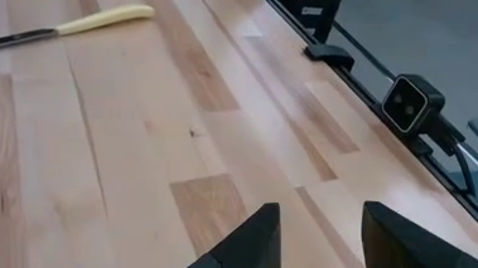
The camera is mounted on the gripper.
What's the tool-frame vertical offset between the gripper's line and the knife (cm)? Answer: Up: 4.6 cm
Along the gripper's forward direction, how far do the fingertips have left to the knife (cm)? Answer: 36.8 cm
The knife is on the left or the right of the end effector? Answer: Left
